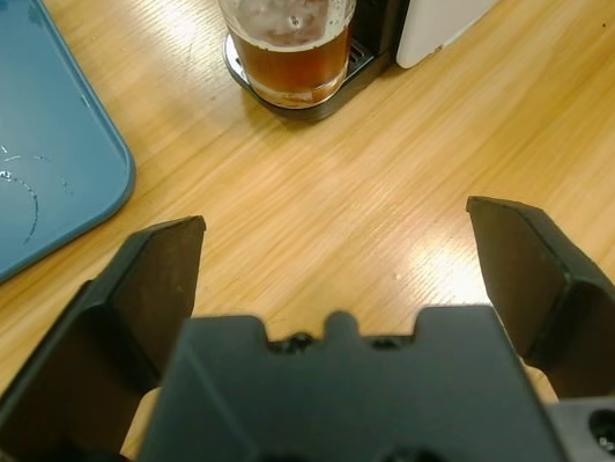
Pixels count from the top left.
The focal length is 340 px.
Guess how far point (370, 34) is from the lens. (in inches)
Close to 8.5 inches.
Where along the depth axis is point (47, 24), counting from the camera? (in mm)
Its depth is about 265 millimetres.
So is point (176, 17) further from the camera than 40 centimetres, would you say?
nope
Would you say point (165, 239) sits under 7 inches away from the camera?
yep
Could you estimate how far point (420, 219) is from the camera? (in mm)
216 millimetres from the camera.
